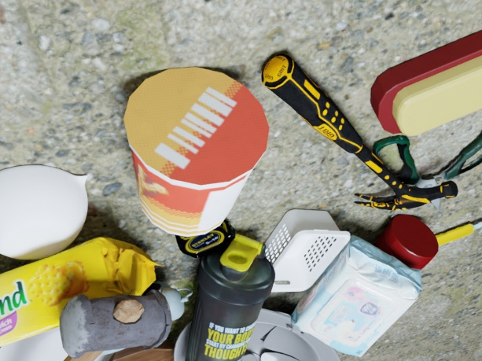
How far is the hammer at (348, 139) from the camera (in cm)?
78.5
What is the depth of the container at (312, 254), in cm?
92.9
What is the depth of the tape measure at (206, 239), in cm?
84.3
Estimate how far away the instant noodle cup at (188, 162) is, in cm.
67.7
